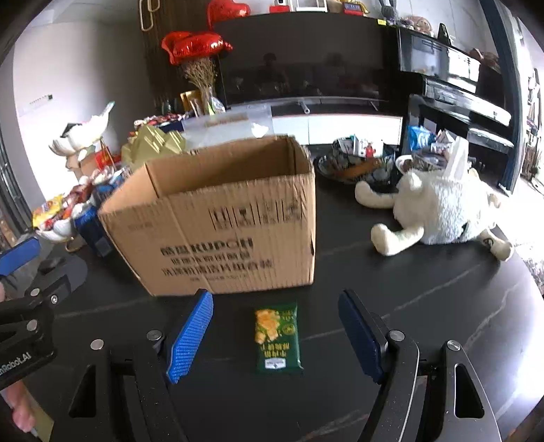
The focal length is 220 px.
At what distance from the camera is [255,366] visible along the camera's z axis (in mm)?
191

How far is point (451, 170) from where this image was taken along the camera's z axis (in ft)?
0.849

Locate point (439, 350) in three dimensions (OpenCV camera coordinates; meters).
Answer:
(0.070, 0.053, 0.057)

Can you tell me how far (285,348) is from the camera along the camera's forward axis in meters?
0.196

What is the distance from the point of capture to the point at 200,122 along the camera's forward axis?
423 millimetres

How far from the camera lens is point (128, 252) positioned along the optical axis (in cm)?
21.0

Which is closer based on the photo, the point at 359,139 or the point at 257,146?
the point at 257,146

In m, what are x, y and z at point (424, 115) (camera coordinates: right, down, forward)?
(1.344, -0.965, 1.399)

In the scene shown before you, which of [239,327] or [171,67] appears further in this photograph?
[171,67]

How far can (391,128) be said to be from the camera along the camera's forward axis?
3.940 ft

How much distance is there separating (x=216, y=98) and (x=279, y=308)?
1561mm

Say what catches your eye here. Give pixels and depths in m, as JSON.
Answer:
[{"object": "open brown cardboard box", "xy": [219, 222], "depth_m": 0.192}, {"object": "black table", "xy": [429, 299], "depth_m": 0.216}]

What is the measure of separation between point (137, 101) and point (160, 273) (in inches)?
125.67

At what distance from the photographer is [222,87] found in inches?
51.83

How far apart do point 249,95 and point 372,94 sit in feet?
3.046

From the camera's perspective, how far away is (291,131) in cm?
127.6

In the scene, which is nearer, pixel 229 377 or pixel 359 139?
pixel 229 377

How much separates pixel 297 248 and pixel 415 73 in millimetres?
1445
